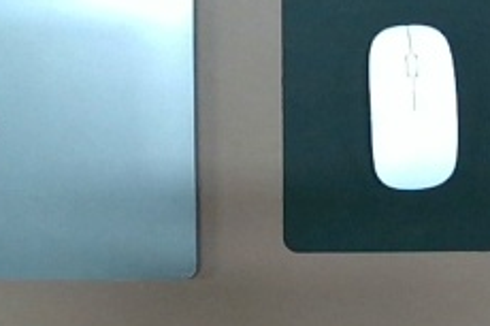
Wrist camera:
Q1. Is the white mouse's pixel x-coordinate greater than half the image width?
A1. Yes.

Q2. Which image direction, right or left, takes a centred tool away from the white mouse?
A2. Left.

